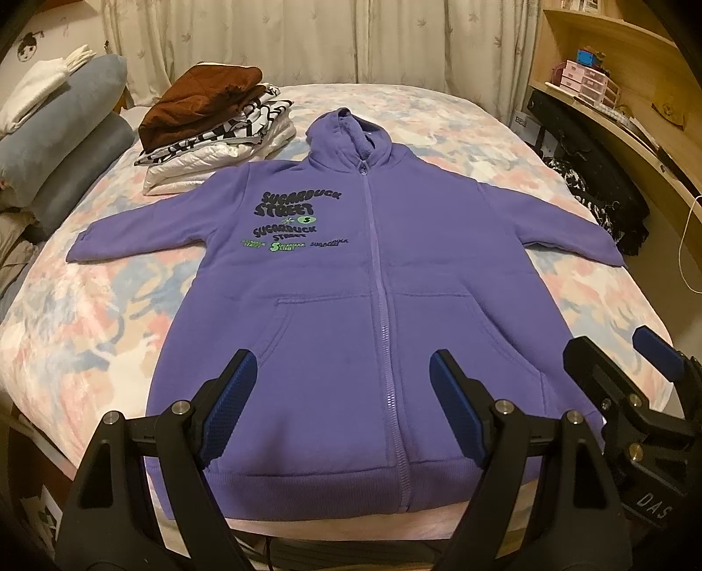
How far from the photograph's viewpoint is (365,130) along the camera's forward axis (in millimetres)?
580

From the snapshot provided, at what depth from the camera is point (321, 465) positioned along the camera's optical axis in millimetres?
179

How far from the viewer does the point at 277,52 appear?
3.439 feet

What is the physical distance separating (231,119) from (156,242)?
29.8 centimetres

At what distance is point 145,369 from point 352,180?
1.417ft

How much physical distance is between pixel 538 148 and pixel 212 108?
4.974 ft

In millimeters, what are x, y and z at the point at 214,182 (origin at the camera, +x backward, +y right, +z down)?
(-454, -252, -186)

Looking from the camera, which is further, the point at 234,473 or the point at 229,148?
the point at 229,148

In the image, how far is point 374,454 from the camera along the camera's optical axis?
185 millimetres

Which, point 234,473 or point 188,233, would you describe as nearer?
point 234,473

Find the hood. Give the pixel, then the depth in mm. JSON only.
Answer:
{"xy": [347, 135], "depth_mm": 545}

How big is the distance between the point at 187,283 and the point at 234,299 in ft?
0.292

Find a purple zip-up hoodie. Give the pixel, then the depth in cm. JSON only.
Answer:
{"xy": [333, 308], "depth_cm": 28.9}

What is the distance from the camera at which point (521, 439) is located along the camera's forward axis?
0.060m

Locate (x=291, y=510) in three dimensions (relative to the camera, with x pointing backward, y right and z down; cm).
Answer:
(-15.1, -4.2, 17.8)

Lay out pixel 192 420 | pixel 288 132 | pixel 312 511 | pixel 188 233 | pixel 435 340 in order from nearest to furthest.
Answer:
1. pixel 192 420
2. pixel 312 511
3. pixel 435 340
4. pixel 188 233
5. pixel 288 132

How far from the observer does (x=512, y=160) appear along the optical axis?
66.0 cm

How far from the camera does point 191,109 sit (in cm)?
40.1

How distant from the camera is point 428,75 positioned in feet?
3.731

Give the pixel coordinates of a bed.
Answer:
(87, 316)
